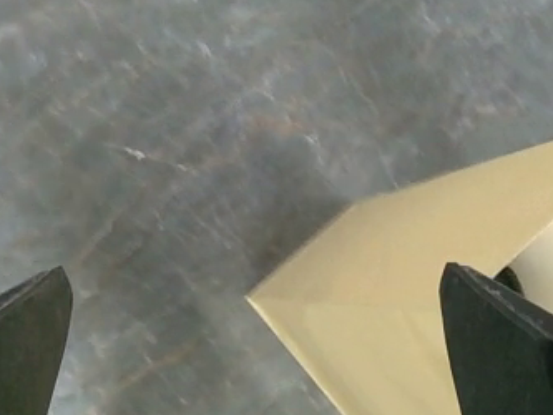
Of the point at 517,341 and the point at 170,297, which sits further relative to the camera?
the point at 170,297

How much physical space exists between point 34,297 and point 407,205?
26.4cm

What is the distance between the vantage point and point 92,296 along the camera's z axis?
1.403 feet

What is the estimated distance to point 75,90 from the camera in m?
0.436

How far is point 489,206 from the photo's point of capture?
0.263 metres

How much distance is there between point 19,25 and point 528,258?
353mm

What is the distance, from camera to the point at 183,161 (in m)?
0.454

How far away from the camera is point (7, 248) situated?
0.414 metres

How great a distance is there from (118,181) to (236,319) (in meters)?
0.125

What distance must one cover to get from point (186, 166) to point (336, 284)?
0.563 ft

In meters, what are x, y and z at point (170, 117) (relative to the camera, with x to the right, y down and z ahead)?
(-0.075, -0.063, 0.454)

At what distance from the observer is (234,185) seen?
464 mm

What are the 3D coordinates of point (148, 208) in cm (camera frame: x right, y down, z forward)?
(-8.8, 0.0, 44.4)

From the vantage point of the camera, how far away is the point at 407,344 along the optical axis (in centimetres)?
26.4

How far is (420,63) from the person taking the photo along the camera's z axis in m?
0.519

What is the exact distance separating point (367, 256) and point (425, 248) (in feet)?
0.186

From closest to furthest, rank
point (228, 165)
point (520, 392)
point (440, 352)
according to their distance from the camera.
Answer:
point (520, 392) → point (440, 352) → point (228, 165)

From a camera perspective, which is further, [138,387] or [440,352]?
[138,387]

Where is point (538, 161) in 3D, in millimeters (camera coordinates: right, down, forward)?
(107, -19, 266)

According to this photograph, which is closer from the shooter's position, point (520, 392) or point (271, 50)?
point (520, 392)

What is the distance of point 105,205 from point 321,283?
6.65 inches

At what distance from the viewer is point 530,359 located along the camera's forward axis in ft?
0.331

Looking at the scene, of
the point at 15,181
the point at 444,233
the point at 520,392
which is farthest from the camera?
the point at 15,181
